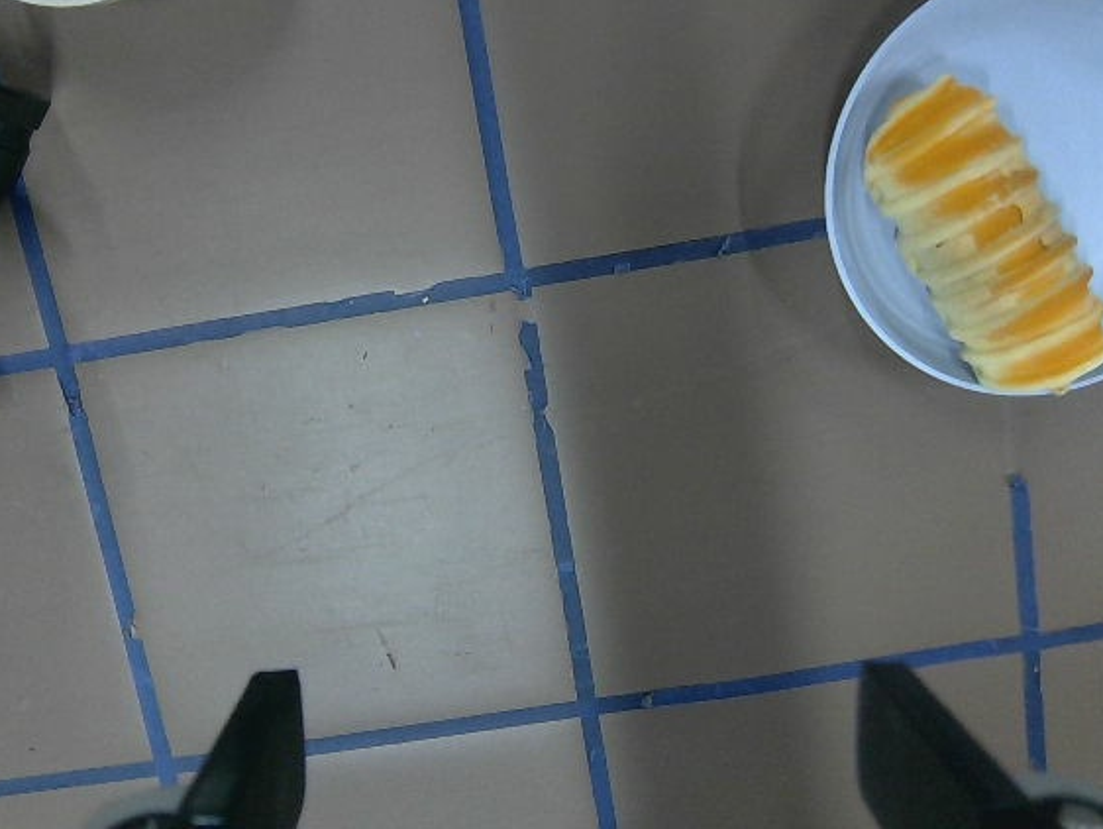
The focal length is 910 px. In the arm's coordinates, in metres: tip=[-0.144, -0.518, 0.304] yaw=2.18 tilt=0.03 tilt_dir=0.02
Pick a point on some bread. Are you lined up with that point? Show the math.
Bread: pixel (982, 238)
Going straight down, the gripper lands at: (538, 390)
Offset right in the picture ~ 0.197 m
Offset up in the picture ~ 0.075 m
Picture right, in the arm's axes = (cos(yaw), sin(yaw)) = (cos(2.18), sin(2.18)) = (-0.572, 0.820)
Picture up, in the arm's axes = (-sin(yaw), cos(yaw)) = (-0.820, -0.572)
Move = offset right * picture right + offset up * picture up = 0.197 * (-0.572, 0.820) + 0.075 * (-0.820, -0.572) = (-0.174, 0.119) m
Goal = tip + move = (-0.144, -0.518) + (-0.174, 0.119) = (-0.318, -0.399) m
Length of the move = sqrt((-0.174)**2 + 0.119**2) = 0.211 m
Lined up (within 0.02 m)? 0.211 >= 0.02, so no
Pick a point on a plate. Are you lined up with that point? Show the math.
Plate: pixel (1031, 32)
Going straight down, the gripper lands at: (538, 390)
Offset right in the picture ~ 0.236 m
Offset up in the picture ~ 0.171 m
Picture right, in the arm's axes = (cos(yaw), sin(yaw)) = (cos(2.18), sin(2.18)) = (-0.572, 0.820)
Picture up, in the arm's axes = (-sin(yaw), cos(yaw)) = (-0.820, -0.572)
Move = offset right * picture right + offset up * picture up = 0.236 * (-0.572, 0.820) + 0.171 * (-0.820, -0.572) = (-0.275, 0.096) m
Goal = tip + move = (-0.144, -0.518) + (-0.275, 0.096) = (-0.419, -0.422) m
Length of the move = sqrt((-0.275)**2 + 0.096**2) = 0.291 m
Lined up (within 0.02 m)? 0.291 >= 0.02, so no
